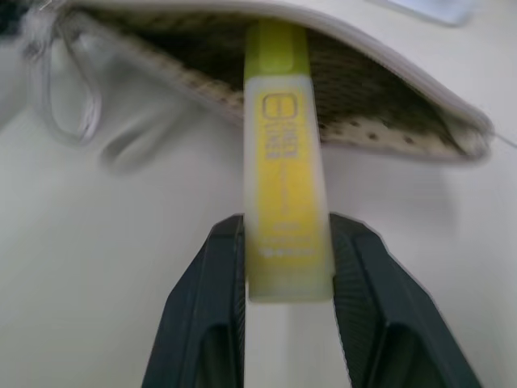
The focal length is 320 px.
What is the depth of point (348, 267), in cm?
7.1
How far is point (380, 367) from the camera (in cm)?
6.2
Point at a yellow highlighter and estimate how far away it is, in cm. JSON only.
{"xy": [289, 260], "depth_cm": 8.4}
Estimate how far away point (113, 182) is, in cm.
16.1
